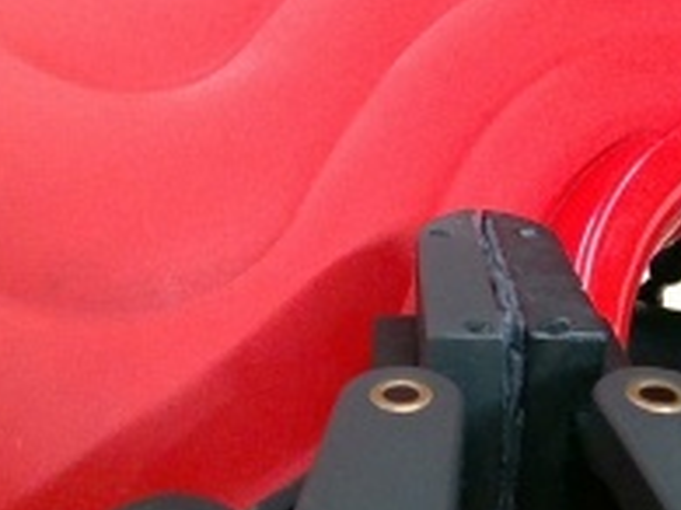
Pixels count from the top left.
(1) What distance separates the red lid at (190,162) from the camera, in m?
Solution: 0.11 metres.
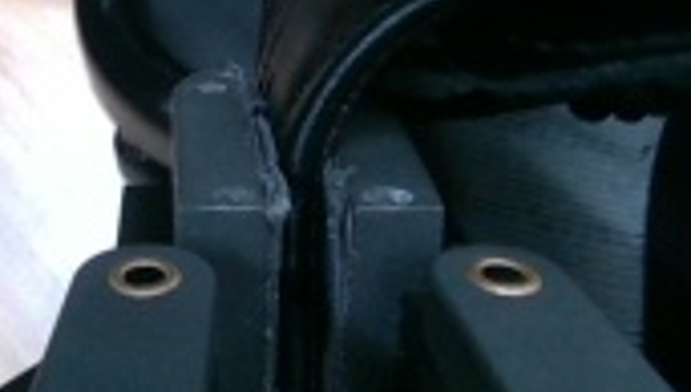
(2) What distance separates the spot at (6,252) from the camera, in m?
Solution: 0.30 metres.
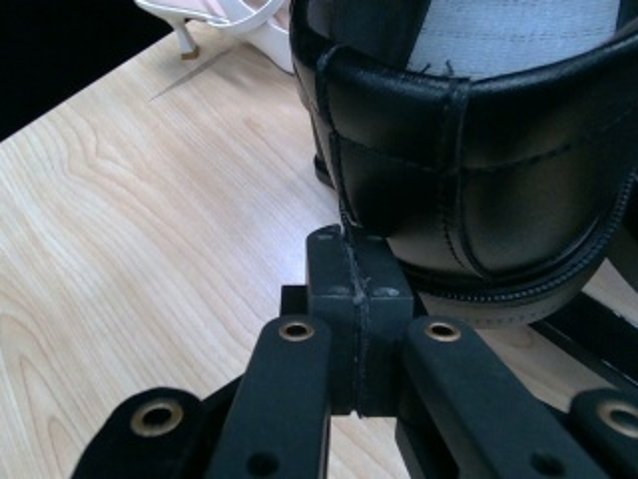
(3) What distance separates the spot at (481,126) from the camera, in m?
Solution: 0.07 metres.
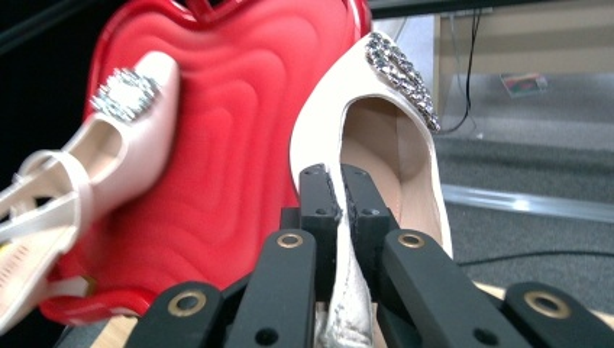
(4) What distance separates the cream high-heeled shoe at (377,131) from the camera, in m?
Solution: 0.17 metres.
